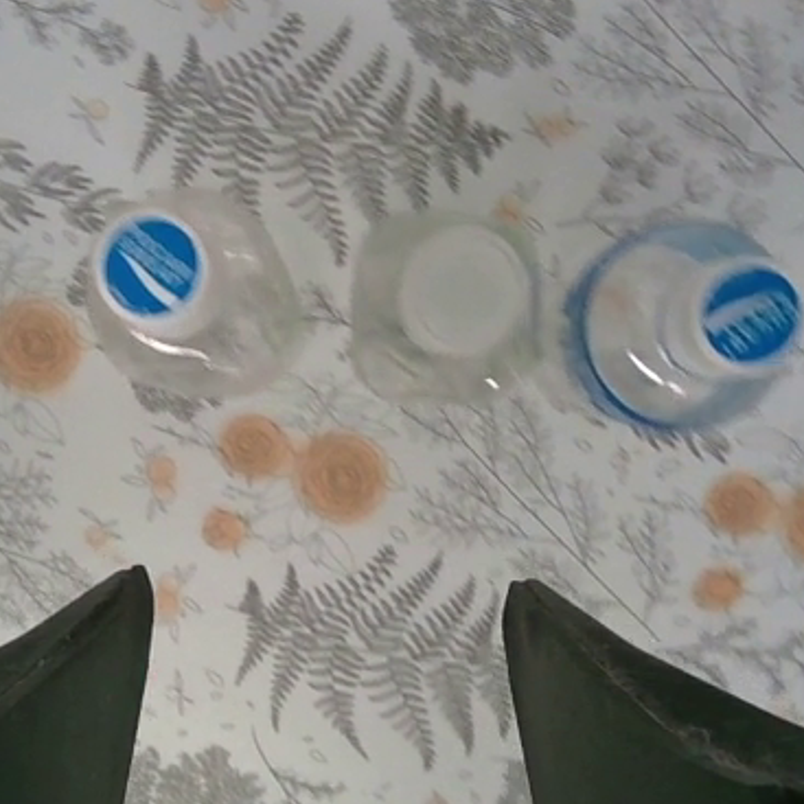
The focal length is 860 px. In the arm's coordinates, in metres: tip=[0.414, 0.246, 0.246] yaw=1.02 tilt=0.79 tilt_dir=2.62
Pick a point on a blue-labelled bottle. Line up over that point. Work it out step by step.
Blue-labelled bottle: pixel (627, 375)
Where the gripper would land: (352, 480)
Gap right in the image ≈ 0.084 m
Gap up in the image ≈ 0.042 m
Image right, in the arm's axes = (cos(yaw), sin(yaw)) = (cos(1.02), sin(1.02)) = (0.523, 0.852)
Image up, in the arm's axes = (-sin(yaw), cos(yaw)) = (-0.852, 0.523)
Move = gap right × image right + gap up × image up = 0.084 × (0.523, 0.852) + 0.042 × (-0.852, 0.523) = (0.008, 0.094) m
Target = tip + move = (0.414, 0.246) + (0.008, 0.094) = (0.422, 0.340) m
Distance to move = √(0.008² + 0.094²) = 0.094 m
Lined up to begin with (within 0.02 m)? 0.094 ≥ 0.02, so no
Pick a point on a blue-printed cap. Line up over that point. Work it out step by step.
Blue-printed cap: pixel (154, 268)
Where the gripper would land: (352, 480)
Gap right in the image ≈ -0.047 m
Gap up in the image ≈ 0.066 m
Image right, in the arm's axes = (cos(yaw), sin(yaw)) = (cos(1.02), sin(1.02)) = (0.523, 0.852)
Image up, in the arm's axes = (-sin(yaw), cos(yaw)) = (-0.852, 0.523)
Move = gap right × image right + gap up × image up = -0.047 × (0.523, 0.852) + 0.066 × (-0.852, 0.523) = (-0.081, -0.006) m
Target = tip + move = (0.414, 0.246) + (-0.081, -0.006) = (0.333, 0.240) m
Distance to move = √((-0.081)² + (-0.006)²) = 0.081 m
Lined up to begin with (within 0.02 m)? 0.081 ≥ 0.02, so no
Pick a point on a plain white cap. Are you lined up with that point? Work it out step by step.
Plain white cap: pixel (465, 290)
Where the gripper would land: (352, 480)
Gap right in the image ≈ 0.031 m
Gap up in the image ≈ 0.061 m
Image right, in the arm's axes = (cos(yaw), sin(yaw)) = (cos(1.02), sin(1.02)) = (0.523, 0.852)
Image up, in the arm's axes = (-sin(yaw), cos(yaw)) = (-0.852, 0.523)
Move = gap right × image right + gap up × image up = 0.031 × (0.523, 0.852) + 0.061 × (-0.852, 0.523) = (-0.036, 0.058) m
Target = tip + move = (0.414, 0.246) + (-0.036, 0.058) = (0.378, 0.304) m
Distance to move = √((-0.036)² + 0.058²) = 0.068 m
Lined up (within 0.02 m)? 0.068 ≥ 0.02, so no
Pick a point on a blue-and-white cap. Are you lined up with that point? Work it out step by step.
Blue-and-white cap: pixel (752, 316)
Where the gripper would land: (352, 480)
Gap right in the image ≈ 0.103 m
Gap up in the image ≈ 0.055 m
Image right, in the arm's axes = (cos(yaw), sin(yaw)) = (cos(1.02), sin(1.02)) = (0.523, 0.852)
Image up, in the arm's axes = (-sin(yaw), cos(yaw)) = (-0.852, 0.523)
Move = gap right × image right + gap up × image up = 0.103 × (0.523, 0.852) + 0.055 × (-0.852, 0.523) = (0.007, 0.117) m
Target = tip + move = (0.414, 0.246) + (0.007, 0.117) = (0.421, 0.363) m
Distance to move = √(0.007² + 0.117²) = 0.117 m
Lined up (within 0.02 m)? 0.117 ≥ 0.02, so no
